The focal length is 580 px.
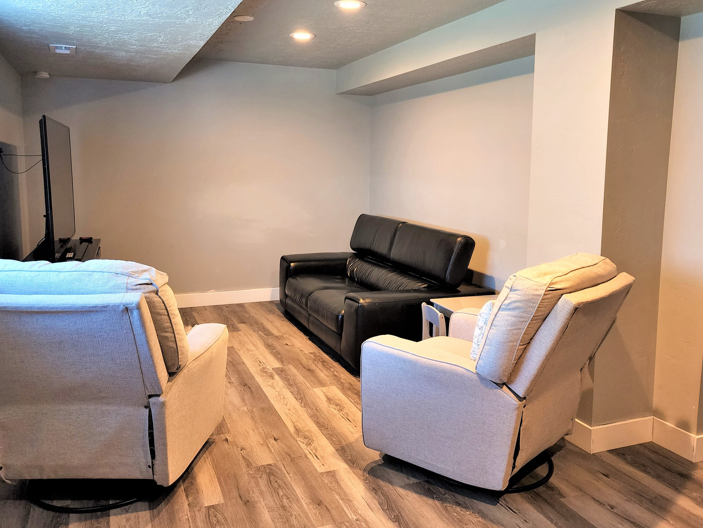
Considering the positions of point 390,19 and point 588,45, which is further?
point 390,19

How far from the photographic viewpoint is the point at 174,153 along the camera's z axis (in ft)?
17.6

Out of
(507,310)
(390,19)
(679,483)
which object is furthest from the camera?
(390,19)

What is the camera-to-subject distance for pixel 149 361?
80.2 inches

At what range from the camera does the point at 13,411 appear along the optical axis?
7.02 ft

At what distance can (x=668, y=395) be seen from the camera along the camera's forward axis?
2874 mm

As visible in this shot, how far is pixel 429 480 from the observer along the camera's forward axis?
257cm

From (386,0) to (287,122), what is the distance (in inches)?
104

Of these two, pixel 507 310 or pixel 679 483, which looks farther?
pixel 679 483

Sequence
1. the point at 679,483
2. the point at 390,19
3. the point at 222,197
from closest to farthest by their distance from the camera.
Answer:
the point at 679,483, the point at 390,19, the point at 222,197

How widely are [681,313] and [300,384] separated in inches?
85.0

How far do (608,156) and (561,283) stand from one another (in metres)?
0.85

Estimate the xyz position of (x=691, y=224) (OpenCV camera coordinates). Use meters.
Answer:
(1.55, -0.18, 2.66)

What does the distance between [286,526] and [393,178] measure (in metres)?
3.86

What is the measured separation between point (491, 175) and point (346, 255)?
177 cm

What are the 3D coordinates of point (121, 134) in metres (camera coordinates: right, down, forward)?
(-2.09, -1.18, 5.17)

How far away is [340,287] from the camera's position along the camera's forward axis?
471 cm

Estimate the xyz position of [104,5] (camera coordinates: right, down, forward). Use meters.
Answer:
(-1.15, -1.21, 2.63)

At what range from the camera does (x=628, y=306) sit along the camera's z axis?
109 inches

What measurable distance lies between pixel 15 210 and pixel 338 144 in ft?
10.1

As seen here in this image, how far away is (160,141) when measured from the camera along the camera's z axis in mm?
5302

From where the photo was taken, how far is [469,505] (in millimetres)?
2384

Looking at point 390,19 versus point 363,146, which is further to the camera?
point 363,146
